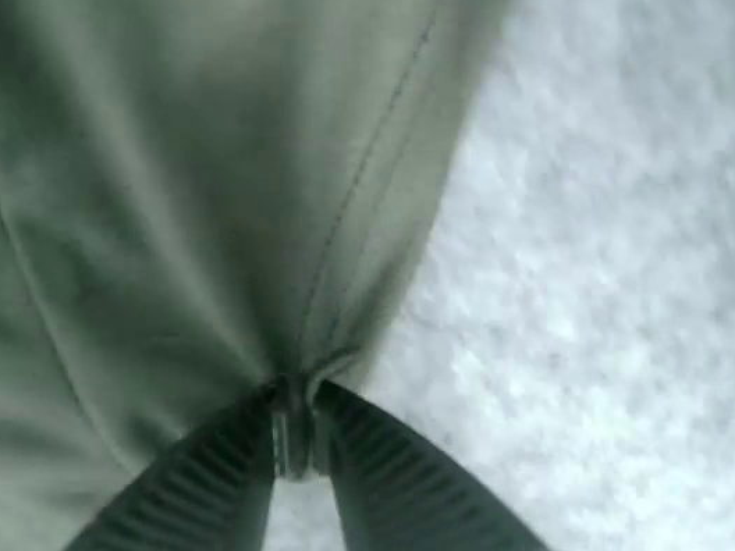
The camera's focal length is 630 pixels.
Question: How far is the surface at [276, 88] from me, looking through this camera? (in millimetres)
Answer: The depth is 101 mm.

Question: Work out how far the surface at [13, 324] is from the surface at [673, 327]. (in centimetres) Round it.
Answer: It comes to 14 cm.

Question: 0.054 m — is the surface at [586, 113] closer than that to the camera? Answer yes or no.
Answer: No.

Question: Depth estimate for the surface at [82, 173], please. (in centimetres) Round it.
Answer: Somewhere near 11 cm.

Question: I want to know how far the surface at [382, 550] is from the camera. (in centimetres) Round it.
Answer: Roughly 9 cm.

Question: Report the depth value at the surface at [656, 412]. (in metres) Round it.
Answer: The camera is 0.15 m from the surface at [656, 412].

